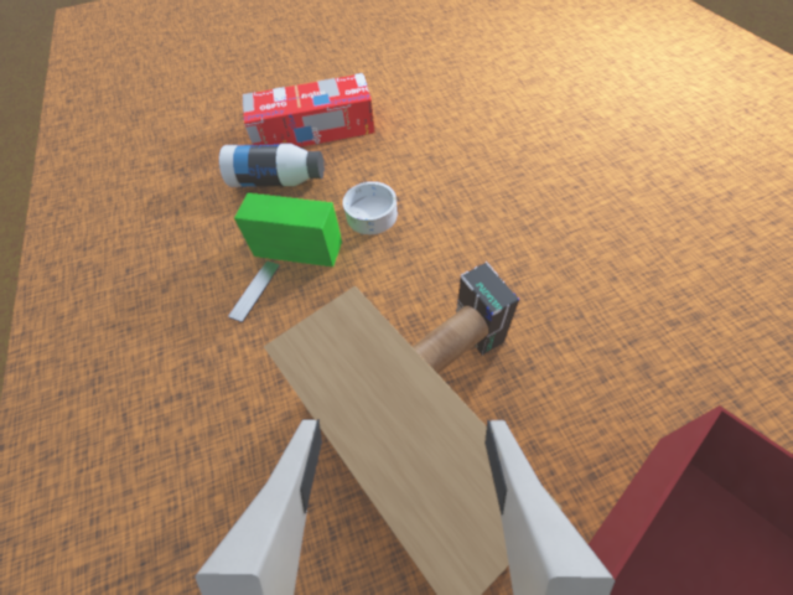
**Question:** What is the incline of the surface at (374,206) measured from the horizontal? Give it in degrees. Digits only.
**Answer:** 0

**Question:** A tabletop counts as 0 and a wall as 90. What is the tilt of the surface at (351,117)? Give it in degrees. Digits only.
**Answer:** 90

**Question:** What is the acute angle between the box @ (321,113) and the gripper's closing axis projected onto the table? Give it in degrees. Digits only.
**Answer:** 13

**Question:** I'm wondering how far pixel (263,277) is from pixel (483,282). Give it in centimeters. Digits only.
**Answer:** 22

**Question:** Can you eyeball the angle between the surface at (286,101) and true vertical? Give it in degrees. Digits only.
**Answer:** 90

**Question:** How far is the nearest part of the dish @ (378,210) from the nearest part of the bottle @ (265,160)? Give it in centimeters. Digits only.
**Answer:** 4

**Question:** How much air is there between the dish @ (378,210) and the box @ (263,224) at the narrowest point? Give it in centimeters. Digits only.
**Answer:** 2

